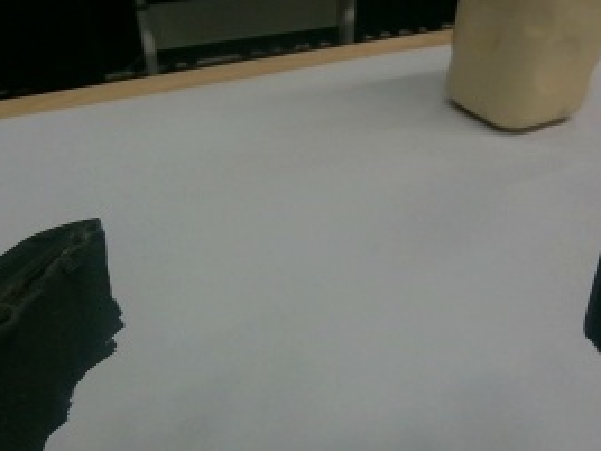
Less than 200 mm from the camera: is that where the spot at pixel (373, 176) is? no
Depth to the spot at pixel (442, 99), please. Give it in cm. around 39.7 cm
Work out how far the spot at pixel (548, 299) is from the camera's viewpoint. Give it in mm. around 220 mm
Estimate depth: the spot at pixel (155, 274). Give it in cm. around 23.3 cm
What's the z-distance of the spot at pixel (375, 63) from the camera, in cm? around 46.7 cm
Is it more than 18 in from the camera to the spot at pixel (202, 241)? no
